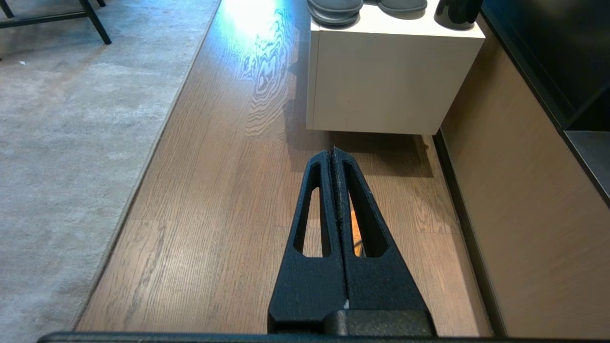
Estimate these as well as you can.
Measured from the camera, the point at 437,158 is 0.985m away.
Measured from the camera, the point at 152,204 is 0.838m away.
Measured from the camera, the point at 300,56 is 1.306m away.
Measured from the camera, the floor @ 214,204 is 0.844m away.
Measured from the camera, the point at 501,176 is 0.676m away.
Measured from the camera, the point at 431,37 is 0.669m away.
